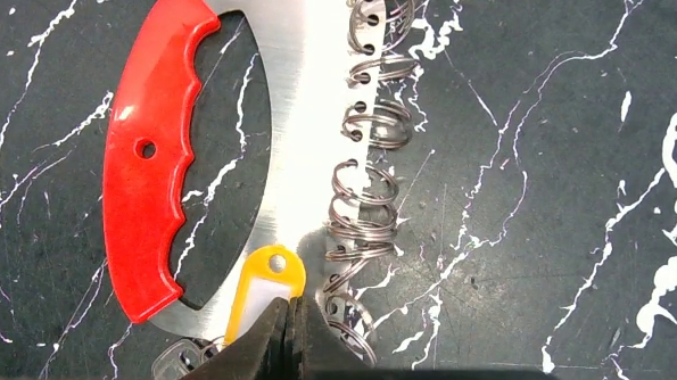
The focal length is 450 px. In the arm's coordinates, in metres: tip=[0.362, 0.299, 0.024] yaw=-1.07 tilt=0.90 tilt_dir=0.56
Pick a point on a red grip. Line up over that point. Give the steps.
Red grip: pixel (155, 148)
Going straight down, the gripper lands at: (291, 303)
Offset right in the picture ≈ -0.046 m
Offset up in the picture ≈ 0.053 m
Picture right, in the arm's axes = (cos(yaw), sin(yaw)) = (cos(-1.07), sin(-1.07)) = (0.480, -0.877)
Picture up, in the arm's axes = (-sin(yaw), cos(yaw)) = (0.877, 0.480)
Move = offset right * picture right + offset up * picture up = -0.046 * (0.480, -0.877) + 0.053 * (0.877, 0.480) = (0.024, 0.066) m
New position = tip + move = (0.362, 0.299) + (0.024, 0.066) = (0.386, 0.365) m
Length of the move = sqrt(0.024^2 + 0.066^2) = 0.070 m
Already lined up (within 0.02 m)? 0.070 >= 0.02, so no
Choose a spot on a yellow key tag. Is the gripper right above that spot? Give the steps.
Yellow key tag: pixel (258, 290)
Going straight down, the gripper lands at: (291, 303)
Offset right in the picture ≈ -0.010 m
Offset up in the picture ≈ 0.004 m
Picture right, in the arm's axes = (cos(yaw), sin(yaw)) = (cos(-1.07), sin(-1.07)) = (0.480, -0.877)
Picture up, in the arm's axes = (-sin(yaw), cos(yaw)) = (0.877, 0.480)
Move = offset right * picture right + offset up * picture up = -0.010 * (0.480, -0.877) + 0.004 * (0.877, 0.480) = (-0.001, 0.011) m
New position = tip + move = (0.362, 0.299) + (-0.001, 0.011) = (0.361, 0.310) m
Length of the move = sqrt((-0.001)^2 + 0.011^2) = 0.011 m
Lined up (within 0.02 m)? 0.011 < 0.02, so yes
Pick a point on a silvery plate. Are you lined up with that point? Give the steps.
Silvery plate: pixel (291, 91)
Going straight down, the gripper lands at: (291, 303)
Offset right in the picture ≈ 0.000 m
Offset up in the picture ≈ 0.073 m
Picture right, in the arm's axes = (cos(yaw), sin(yaw)) = (cos(-1.07), sin(-1.07)) = (0.480, -0.877)
Picture up, in the arm's axes = (-sin(yaw), cos(yaw)) = (0.877, 0.480)
Move = offset right * picture right + offset up * picture up = 0.000 * (0.480, -0.877) + 0.073 * (0.877, 0.480) = (0.064, 0.035) m
New position = tip + move = (0.362, 0.299) + (0.064, 0.035) = (0.426, 0.334) m
Length of the move = sqrt(0.064^2 + 0.035^2) = 0.073 m
Lined up (within 0.02 m)? 0.073 >= 0.02, so no
